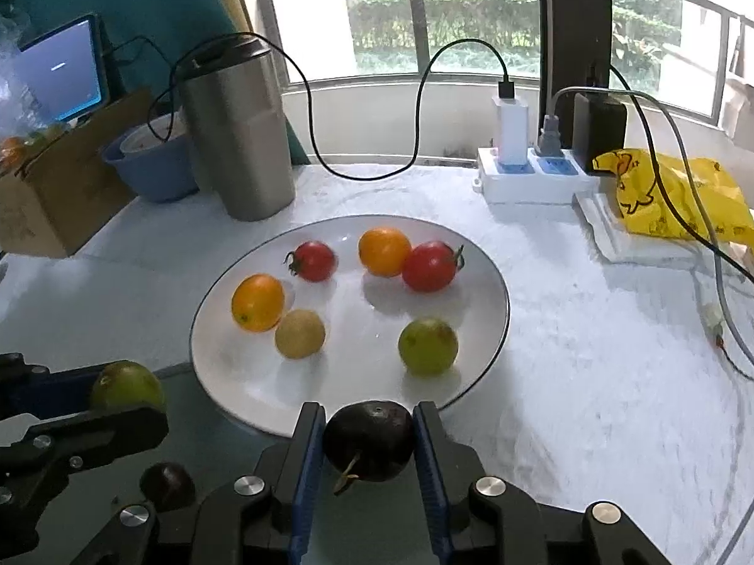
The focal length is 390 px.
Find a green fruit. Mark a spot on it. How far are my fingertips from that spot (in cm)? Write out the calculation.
Where the fingertips would meet: pixel (370, 416), depth ≈ 12.9 cm
Green fruit: pixel (427, 344), depth ≈ 17.9 cm
Forward = object depth - fingertip depth = 17.9 - 12.9 = 5.0 cm
Right of the fingertips ≈ 2.7 cm
Down from the fingertips ≈ -2.1 cm
Total distance = √(forward² + right² + down²) = √(5.0² + 2.7² + (-2.1)²) = 6.1 cm
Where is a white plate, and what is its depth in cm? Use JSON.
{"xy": [241, 370], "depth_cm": 20.7}
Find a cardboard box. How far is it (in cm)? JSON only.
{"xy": [52, 205], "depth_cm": 32.1}
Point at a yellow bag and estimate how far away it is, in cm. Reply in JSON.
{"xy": [640, 199], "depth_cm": 22.0}
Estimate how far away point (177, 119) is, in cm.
41.5
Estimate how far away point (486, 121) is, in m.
1.599
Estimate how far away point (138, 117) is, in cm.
41.8
